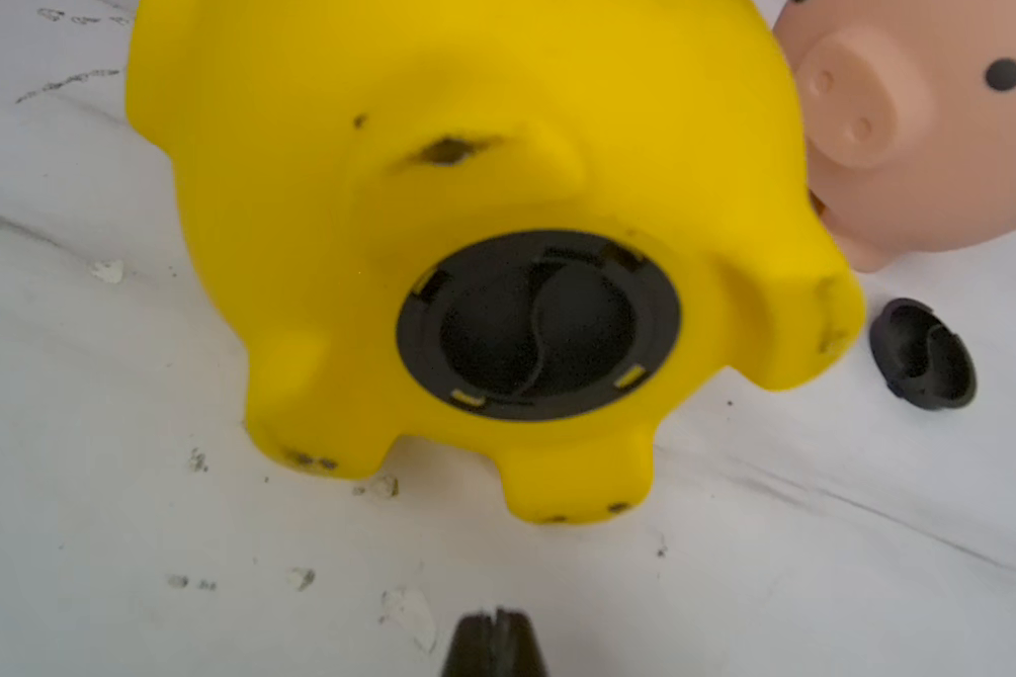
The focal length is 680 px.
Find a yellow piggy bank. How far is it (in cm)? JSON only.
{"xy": [467, 106], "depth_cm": 7.9}
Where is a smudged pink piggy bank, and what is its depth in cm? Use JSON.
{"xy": [1000, 30], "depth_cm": 17.1}
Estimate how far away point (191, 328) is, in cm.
14.8
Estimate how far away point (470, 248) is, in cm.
9.2
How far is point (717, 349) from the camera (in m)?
0.108
